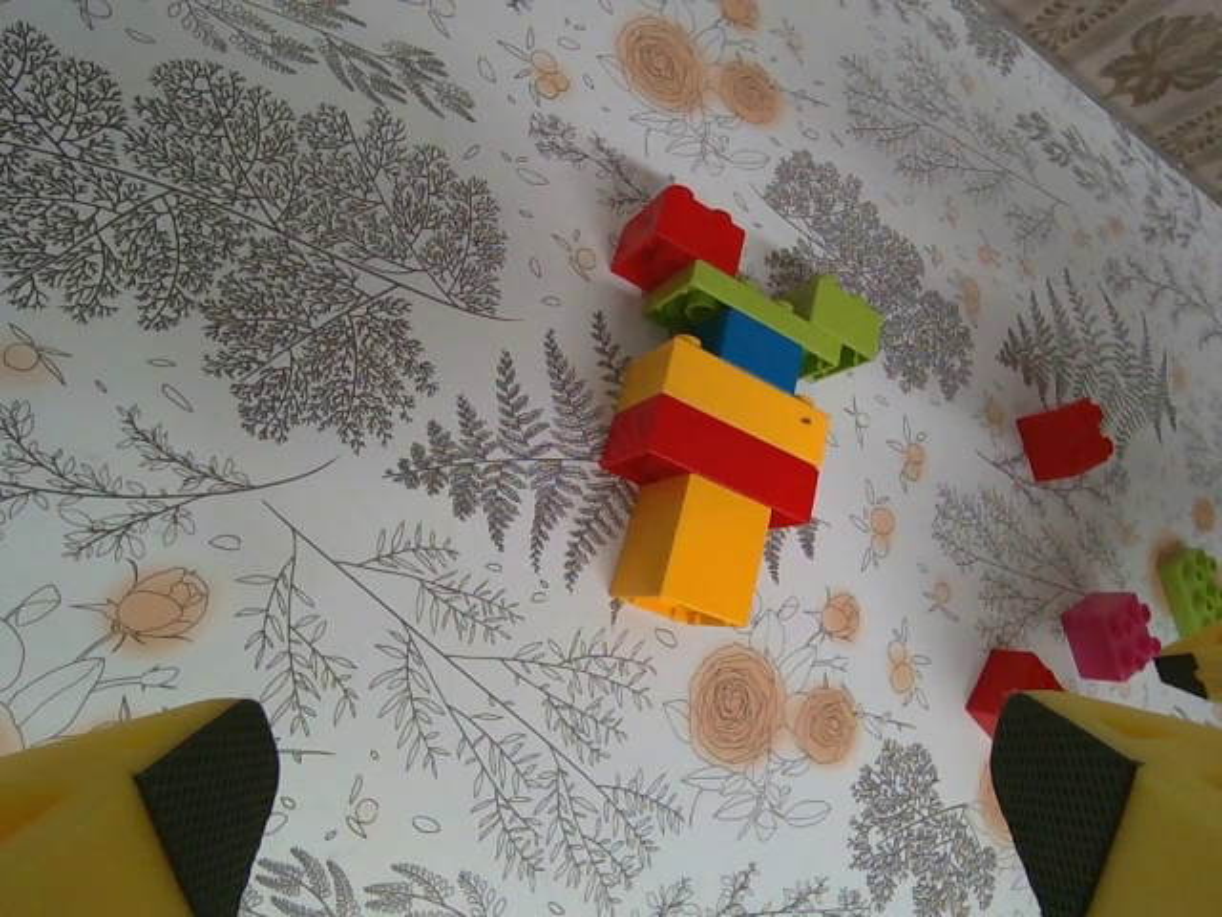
- Rotate the picture 90 degrees anticlockwise: which edge, top or bottom, is the magenta brick seen at (x=1114, y=644) now closer to?
- top
- Which side of the lime-green brick seen at (x=1190, y=574), right or left as the camera sees it, would you poke so that it slides farther from the blue brick seen at (x=732, y=335)?
- left
- If a waterline drawn on the image rose steadily from its bottom edge, which of the blue brick seen at (x=732, y=335) or the lime-green brick seen at (x=1190, y=574) would it reach last?
- the blue brick
- If a tool sweeps the blue brick seen at (x=732, y=335) rightward in the camera image, does the blue brick seen at (x=732, y=335) get closer to the lime-green brick seen at (x=1190, y=574)?
- yes
- If the two objects were slid sideways until they lined up along the camera's line of sight, which would block the other from view, the blue brick seen at (x=732, y=335) or the lime-green brick seen at (x=1190, y=574)?
- the blue brick
